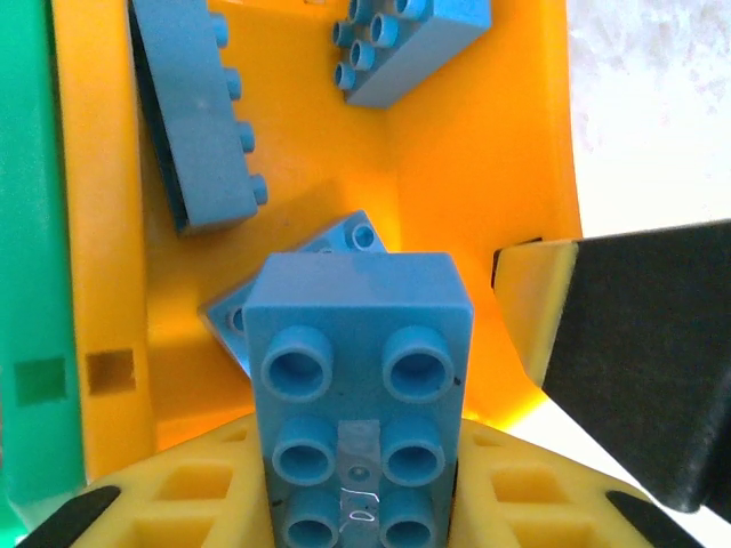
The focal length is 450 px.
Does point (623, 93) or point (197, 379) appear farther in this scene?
point (623, 93)

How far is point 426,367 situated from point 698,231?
0.057 meters

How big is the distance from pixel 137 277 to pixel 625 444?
10.4 centimetres

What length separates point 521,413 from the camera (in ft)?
0.433

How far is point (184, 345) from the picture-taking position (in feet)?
0.487

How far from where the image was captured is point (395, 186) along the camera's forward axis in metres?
0.184

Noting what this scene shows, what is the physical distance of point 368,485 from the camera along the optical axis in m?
0.072

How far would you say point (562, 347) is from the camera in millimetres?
102

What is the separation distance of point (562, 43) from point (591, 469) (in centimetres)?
10.8

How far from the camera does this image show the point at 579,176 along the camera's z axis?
0.773 feet

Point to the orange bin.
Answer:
(457, 171)

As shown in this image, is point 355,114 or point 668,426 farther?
point 355,114

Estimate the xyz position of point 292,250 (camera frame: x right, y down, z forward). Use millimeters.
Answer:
(-23, -10, 159)

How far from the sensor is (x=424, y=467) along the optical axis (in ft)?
0.223

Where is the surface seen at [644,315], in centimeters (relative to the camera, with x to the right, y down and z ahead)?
(5.6, 0.7, 8.7)

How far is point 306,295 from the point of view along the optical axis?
0.204 ft

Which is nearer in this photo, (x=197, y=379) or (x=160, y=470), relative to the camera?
(x=160, y=470)

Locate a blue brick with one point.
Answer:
[360,331]

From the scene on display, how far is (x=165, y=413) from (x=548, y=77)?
5.98 inches
